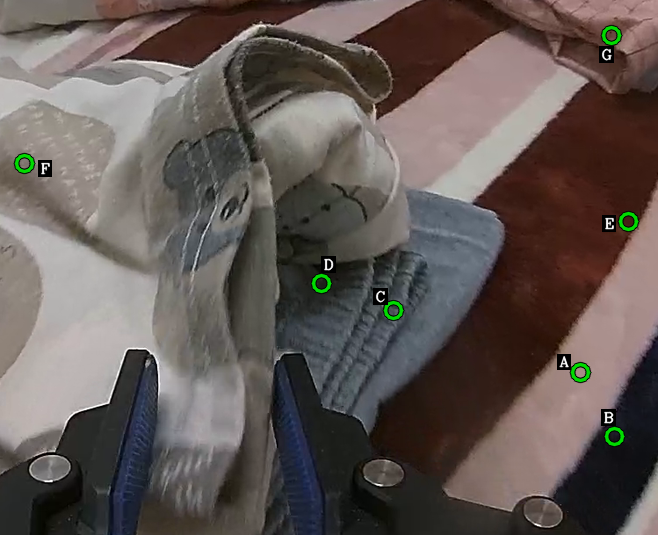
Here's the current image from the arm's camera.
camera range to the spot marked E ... 24 centimeters
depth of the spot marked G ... 29 centimeters
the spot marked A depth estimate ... 19 centimeters
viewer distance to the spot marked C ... 19 centimeters
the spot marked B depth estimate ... 18 centimeters
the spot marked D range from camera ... 19 centimeters
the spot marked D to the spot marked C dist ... 3 centimeters
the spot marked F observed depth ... 19 centimeters
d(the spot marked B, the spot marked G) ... 24 centimeters
